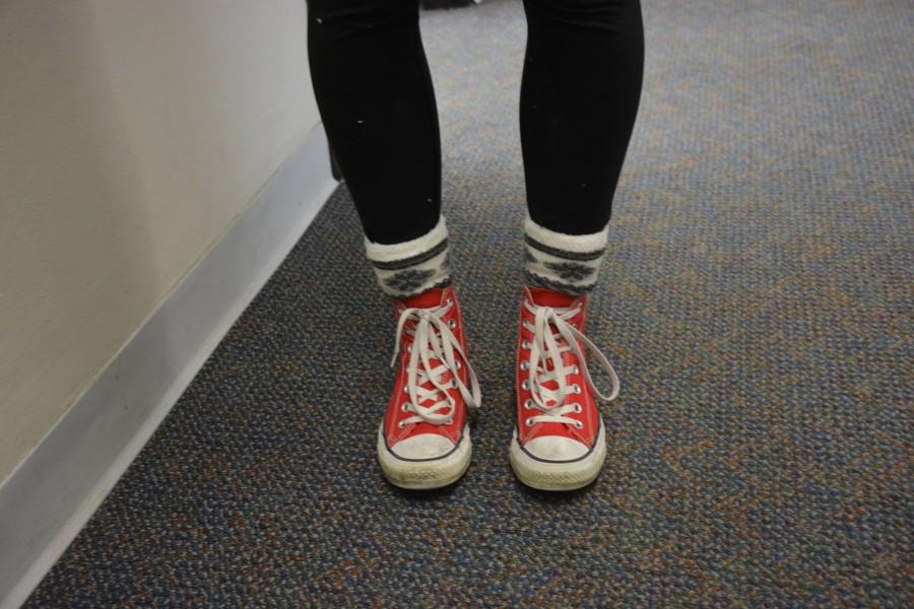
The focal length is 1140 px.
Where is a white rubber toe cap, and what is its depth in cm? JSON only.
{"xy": [556, 448], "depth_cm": 124.4}
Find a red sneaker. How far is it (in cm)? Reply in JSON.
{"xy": [558, 395], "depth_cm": 128.3}
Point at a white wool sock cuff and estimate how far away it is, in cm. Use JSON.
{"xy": [412, 262], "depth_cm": 126.3}
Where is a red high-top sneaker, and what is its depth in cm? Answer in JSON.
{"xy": [429, 395], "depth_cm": 130.1}
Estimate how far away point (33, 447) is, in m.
1.23
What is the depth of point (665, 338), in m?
1.46
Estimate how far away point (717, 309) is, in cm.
150.4
